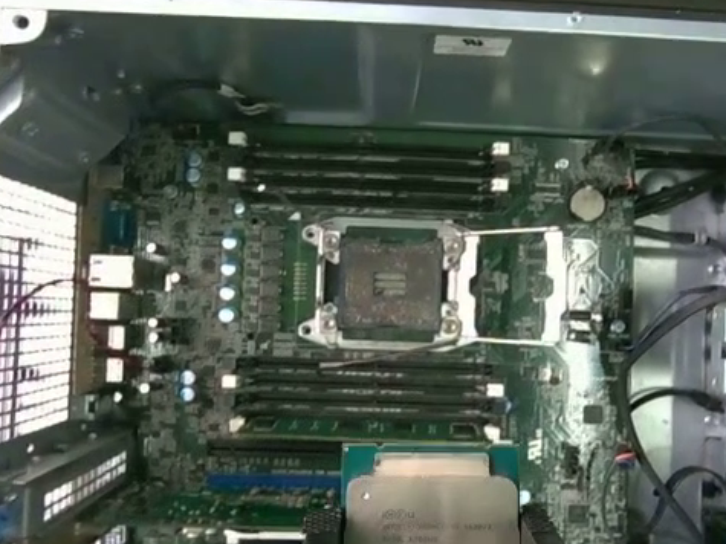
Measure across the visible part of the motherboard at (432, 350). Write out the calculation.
Actual size: about 28.3 cm
Edge pixels: (129, 354), (621, 349)
Size in pixels = sqrt((621 - 129)^2 + (354 - 349)^2) = 492 px
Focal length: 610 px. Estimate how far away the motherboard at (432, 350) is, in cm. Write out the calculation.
Depth = focal length * actual size / size in pixels = 610 * 28.3 / 492 = 35.1 cm
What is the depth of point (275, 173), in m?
0.349
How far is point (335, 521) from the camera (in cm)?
14.3
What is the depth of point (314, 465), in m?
0.347
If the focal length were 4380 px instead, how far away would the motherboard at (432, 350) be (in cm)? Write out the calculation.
Depth = focal length * actual size / size in pixels = 4380 * 28.3 / 492 = 251.9 cm
